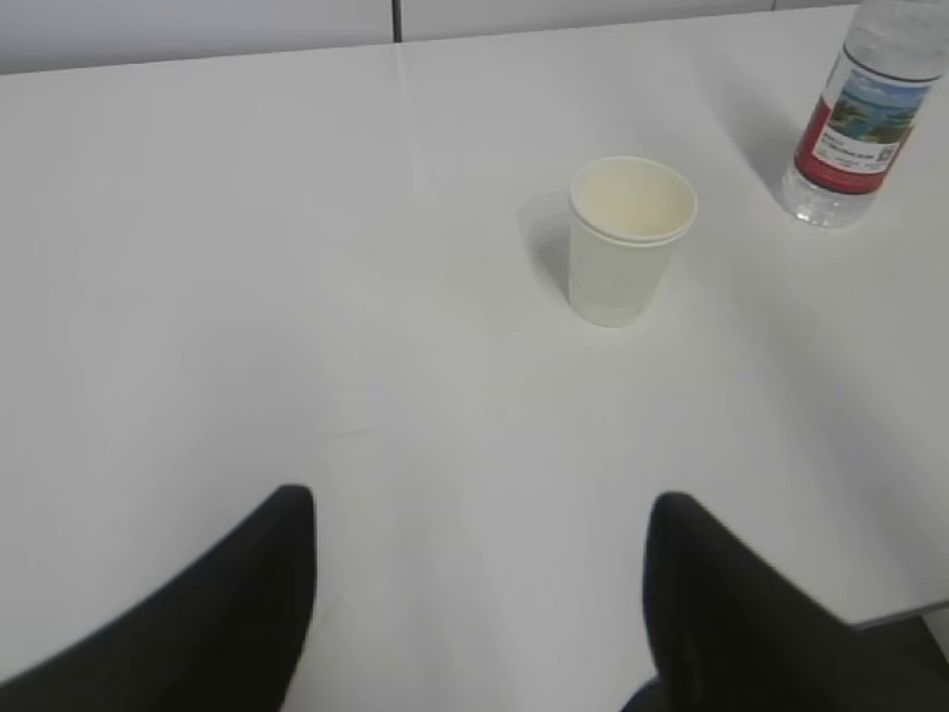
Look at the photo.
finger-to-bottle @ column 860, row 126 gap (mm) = 435
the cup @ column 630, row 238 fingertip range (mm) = 290
